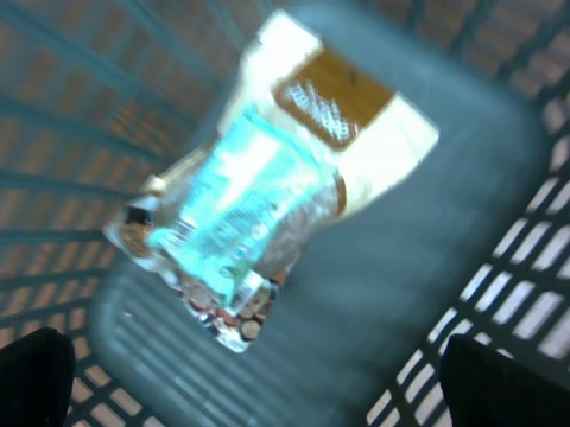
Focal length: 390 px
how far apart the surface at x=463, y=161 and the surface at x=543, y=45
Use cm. 8.8 cm
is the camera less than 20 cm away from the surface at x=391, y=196 no
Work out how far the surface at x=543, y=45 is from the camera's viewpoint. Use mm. 223 mm
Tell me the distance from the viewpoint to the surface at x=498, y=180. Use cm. 28.5 cm
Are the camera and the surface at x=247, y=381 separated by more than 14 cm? yes
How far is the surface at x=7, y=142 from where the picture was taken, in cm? 17.1 cm
